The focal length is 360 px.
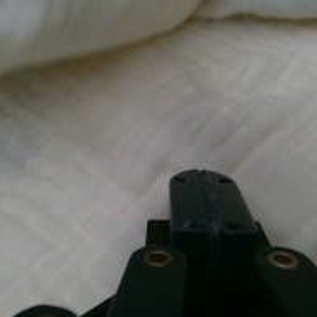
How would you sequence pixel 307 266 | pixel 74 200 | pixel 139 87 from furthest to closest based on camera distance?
pixel 139 87 > pixel 74 200 > pixel 307 266

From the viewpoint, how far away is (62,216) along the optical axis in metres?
0.116

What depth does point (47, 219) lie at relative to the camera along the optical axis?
11.5cm

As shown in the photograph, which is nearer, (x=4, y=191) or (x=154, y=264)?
(x=154, y=264)

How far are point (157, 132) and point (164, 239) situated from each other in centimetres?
5.6

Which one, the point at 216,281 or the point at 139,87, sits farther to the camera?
the point at 139,87

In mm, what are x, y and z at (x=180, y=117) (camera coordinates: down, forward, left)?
(-15, 133, -8)

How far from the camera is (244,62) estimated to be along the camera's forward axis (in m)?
0.145

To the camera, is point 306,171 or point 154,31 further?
point 154,31

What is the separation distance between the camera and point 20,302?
0.339ft

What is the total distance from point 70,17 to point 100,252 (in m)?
0.075

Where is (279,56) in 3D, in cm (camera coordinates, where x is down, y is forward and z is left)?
(-4.1, 14.6, -4.8)

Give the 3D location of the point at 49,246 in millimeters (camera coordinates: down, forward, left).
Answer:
(27, 111, 34)

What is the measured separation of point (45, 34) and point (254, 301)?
98 millimetres

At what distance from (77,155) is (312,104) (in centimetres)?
8.7

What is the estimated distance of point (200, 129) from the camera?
0.427 feet

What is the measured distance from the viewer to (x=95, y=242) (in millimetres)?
111

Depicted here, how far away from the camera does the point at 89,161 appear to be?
12.5cm

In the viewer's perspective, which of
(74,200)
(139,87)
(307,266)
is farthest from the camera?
(139,87)

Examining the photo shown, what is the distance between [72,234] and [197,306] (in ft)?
0.176

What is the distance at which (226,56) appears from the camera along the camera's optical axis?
0.147 metres

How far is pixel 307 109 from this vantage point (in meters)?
0.133
